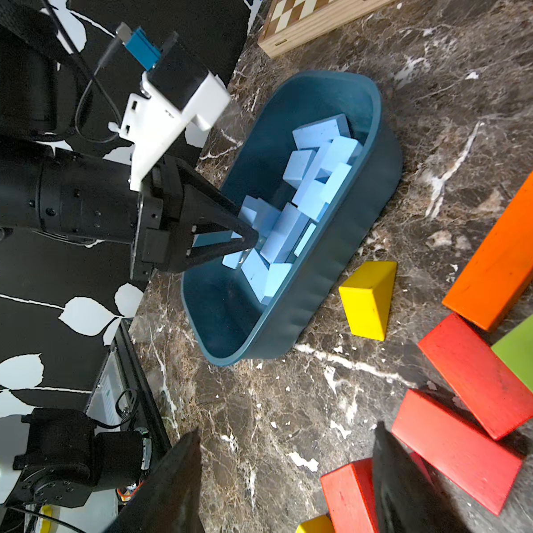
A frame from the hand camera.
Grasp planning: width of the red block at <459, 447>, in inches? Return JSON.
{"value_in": 1.2}
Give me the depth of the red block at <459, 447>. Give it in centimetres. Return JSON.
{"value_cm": 16.2}
